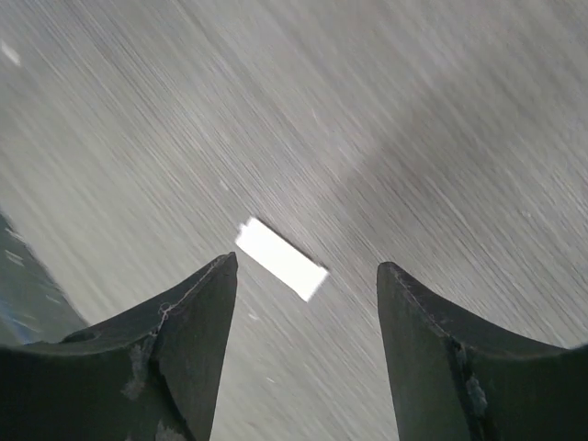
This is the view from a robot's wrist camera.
Operator: Where along the depth axis is the white battery cover at [281, 259], counting from the camera in cm?
Robot: 27 centimetres
Operator: depth from camera for point [393, 109]
I need it in cm.
Robot: 24 centimetres
Operator: Could you figure out which of point [88, 340] and point [417, 45] is farther away?
Robot: point [417, 45]
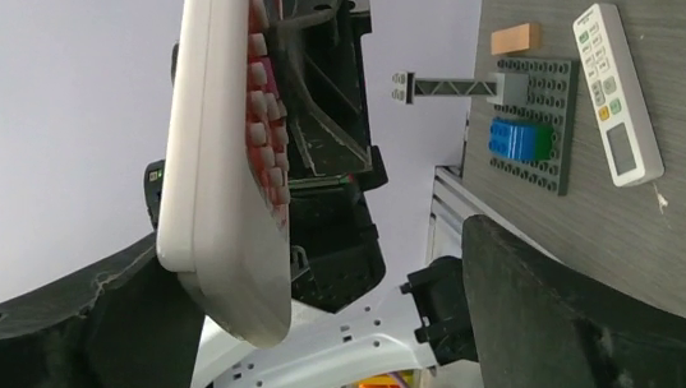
Operator: Where along the depth axis is the tan block at [515, 37], counting from the camera in cm?
Robot: 56 centimetres
Operator: depth from camera for the dark studded plate at [551, 102]
I need it in cm.
Robot: 52 centimetres
Operator: Could you figure out which of point [470, 8] and point [95, 312] is farther away?
Robot: point [470, 8]
